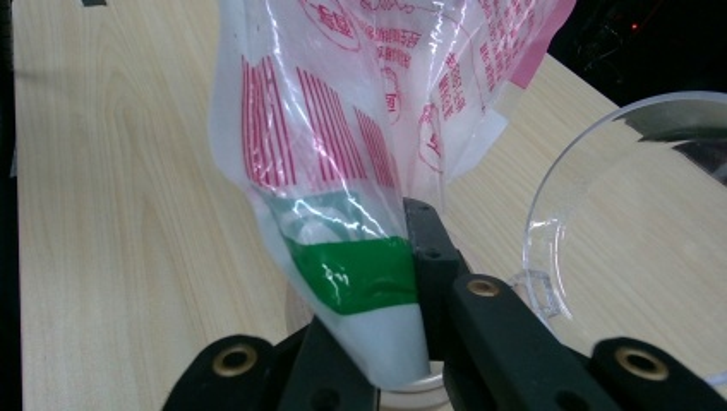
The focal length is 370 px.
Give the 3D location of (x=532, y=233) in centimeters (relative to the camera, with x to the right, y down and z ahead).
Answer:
(6.4, 1.1, 14.1)

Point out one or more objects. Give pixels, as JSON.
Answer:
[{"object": "clear round lid", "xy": [599, 197]}, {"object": "green band", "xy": [357, 274]}, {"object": "bag", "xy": [360, 170]}]

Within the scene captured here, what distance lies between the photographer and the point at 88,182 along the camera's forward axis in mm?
249

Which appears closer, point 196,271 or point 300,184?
point 300,184

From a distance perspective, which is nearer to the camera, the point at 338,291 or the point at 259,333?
the point at 338,291

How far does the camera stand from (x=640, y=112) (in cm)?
11.1

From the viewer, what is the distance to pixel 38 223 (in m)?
0.224

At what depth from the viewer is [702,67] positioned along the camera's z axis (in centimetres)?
120.9

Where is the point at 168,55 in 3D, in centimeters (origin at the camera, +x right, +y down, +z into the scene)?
(-18.5, -14.3, 35.3)

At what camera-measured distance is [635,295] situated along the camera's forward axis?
0.918ft

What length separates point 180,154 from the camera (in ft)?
0.915

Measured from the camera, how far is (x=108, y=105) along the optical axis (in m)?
0.297

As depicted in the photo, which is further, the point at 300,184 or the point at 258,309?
the point at 258,309

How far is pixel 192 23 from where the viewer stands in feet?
1.298

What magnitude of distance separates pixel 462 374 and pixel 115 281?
214 millimetres

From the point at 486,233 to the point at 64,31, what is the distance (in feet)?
1.381

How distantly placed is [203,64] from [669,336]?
44.4 cm

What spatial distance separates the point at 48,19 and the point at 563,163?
460 millimetres
